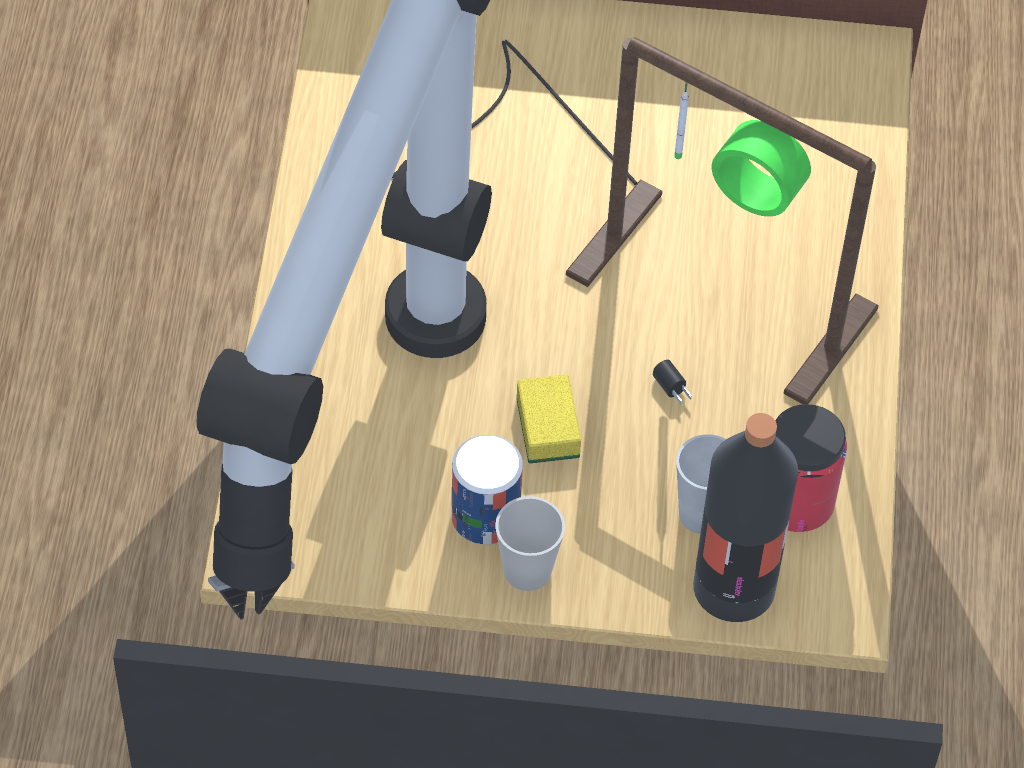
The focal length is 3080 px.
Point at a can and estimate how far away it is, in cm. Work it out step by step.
Location: (483, 485)
Edges: (452, 489), (521, 490)
Apparent size = sqrt((521 - 452)^2 + (490 - 489)^2) = 69 px
Actual size ≈ 7.2 cm
Depth = focal length * actual size / apparent size = 3080 * 7.2 / 69 = 321.4 cm
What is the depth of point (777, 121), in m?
3.196
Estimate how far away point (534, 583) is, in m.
3.253
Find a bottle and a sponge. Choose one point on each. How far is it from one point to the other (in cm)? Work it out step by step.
Bottle: at (745, 522), depth ≈ 308.9 cm
Sponge: at (548, 419), depth ≈ 334.8 cm
Gap across the image ≈ 21.9 cm
Depth gap = 334.8 - 308.9 = 25.9 cm
Straight-line distance = sqrt(gap across the image^2 + depth gap^2) = sqrt(21.9^2 + 25.9^2) = 33.9 cm
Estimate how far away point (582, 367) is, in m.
3.432
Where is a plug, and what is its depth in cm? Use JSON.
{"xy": [670, 379], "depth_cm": 339.3}
